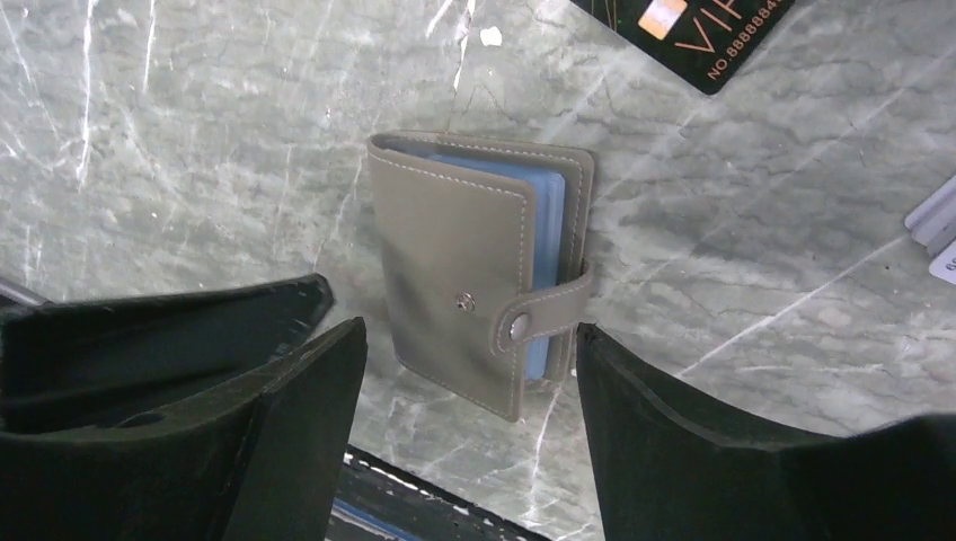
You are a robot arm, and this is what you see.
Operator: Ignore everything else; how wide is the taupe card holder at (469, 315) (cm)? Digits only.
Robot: 8.2
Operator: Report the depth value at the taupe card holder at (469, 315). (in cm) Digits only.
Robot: 18.2
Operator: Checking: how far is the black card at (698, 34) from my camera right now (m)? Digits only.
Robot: 0.135
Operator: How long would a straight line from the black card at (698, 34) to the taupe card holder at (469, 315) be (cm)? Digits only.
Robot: 11.5
